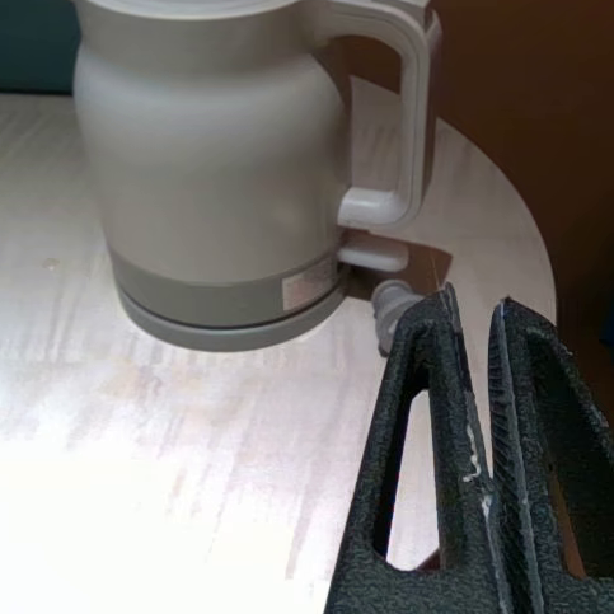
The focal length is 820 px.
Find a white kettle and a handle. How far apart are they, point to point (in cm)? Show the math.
White kettle: pixel (215, 8), depth: about 33.8 cm
Handle: pixel (379, 10), depth: about 35.8 cm
Difference across the image: about 6.7 cm
Depth difference = 35.8 - 33.8 = 2.0 cm
Distance = sqrt(difference across the image^2 + depth difference^2) = sqrt(6.7^2 + 2.0^2) = 7.0 cm
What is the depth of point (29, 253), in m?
0.497
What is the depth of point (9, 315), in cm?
46.4
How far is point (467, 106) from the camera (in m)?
0.802
